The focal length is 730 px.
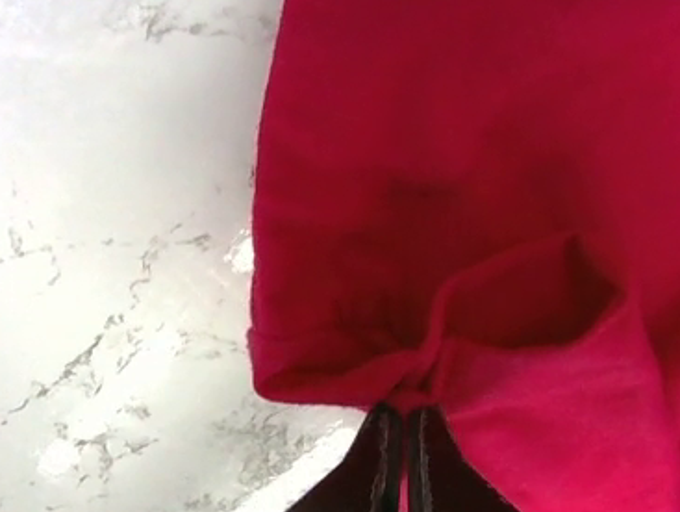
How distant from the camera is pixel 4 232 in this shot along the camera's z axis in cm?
14.7

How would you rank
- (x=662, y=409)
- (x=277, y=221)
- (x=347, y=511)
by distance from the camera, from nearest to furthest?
(x=347, y=511), (x=277, y=221), (x=662, y=409)

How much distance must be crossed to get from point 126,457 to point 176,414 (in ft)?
0.07

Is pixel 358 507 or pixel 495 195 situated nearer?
pixel 358 507

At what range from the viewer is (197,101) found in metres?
0.13

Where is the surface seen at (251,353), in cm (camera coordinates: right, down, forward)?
(-1.9, 2.1, 15.6)

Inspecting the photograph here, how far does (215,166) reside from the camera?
142 millimetres

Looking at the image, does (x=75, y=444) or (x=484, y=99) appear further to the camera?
(x=75, y=444)

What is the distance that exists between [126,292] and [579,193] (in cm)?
9.6

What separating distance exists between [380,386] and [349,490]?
0.06 m

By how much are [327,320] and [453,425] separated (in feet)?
0.13

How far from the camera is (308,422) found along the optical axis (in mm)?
183

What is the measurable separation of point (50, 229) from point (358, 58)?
0.225ft

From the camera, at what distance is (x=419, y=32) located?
12.6 cm

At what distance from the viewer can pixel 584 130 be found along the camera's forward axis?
13.9 centimetres

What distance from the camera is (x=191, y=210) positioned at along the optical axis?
147 mm

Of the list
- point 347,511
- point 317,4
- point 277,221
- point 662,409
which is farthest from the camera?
point 662,409

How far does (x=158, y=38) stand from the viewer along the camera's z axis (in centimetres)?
12.8

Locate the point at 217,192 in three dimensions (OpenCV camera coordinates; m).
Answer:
(-0.023, -0.012, 0.145)

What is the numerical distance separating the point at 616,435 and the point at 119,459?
125 millimetres

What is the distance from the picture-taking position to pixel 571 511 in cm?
18.1

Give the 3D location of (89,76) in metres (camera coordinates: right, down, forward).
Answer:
(-0.042, -0.030, 0.131)
